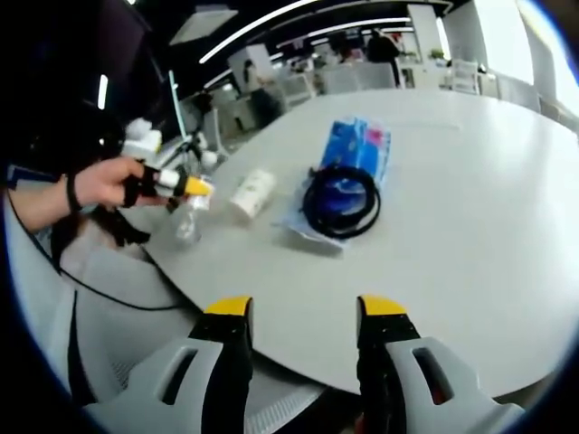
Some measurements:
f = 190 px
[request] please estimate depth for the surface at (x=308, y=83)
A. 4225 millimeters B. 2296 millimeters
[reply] B.
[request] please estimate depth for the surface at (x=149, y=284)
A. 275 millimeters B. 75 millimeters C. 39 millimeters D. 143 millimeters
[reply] A.
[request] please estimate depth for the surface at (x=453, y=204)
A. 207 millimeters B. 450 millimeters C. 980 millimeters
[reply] A.
